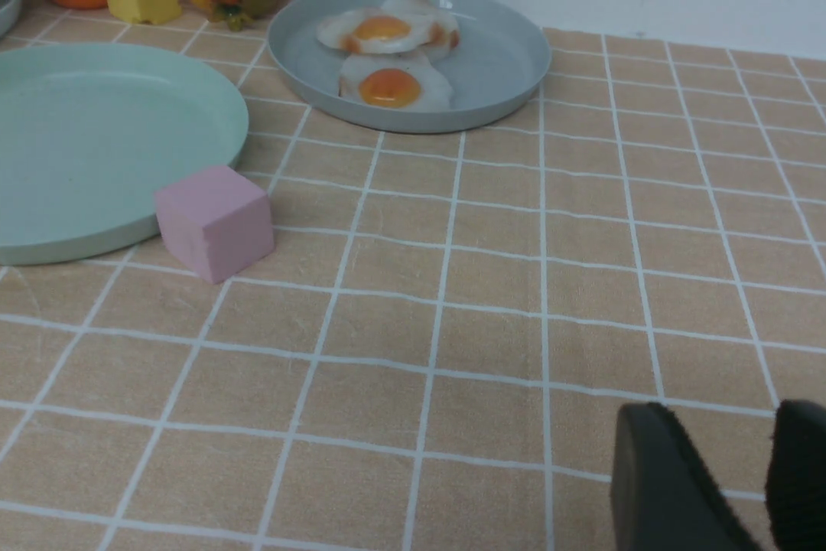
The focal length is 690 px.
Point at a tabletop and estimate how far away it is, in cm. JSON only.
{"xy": [474, 305], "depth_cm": 31.5}
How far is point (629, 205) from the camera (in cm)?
37.9
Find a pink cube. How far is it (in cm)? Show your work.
Position in the image: (215, 221)
Endpoints: (166, 246), (269, 200)
Size in pixels = sqrt((269 - 166)^2 + (246 - 200)^2) = 113 px
Physical size ≈ 5.2 cm
Depth = focal length * physical size / size in pixels = 690 * 5.2 / 113 = 31.8 cm
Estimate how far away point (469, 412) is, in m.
0.272
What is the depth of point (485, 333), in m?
0.303
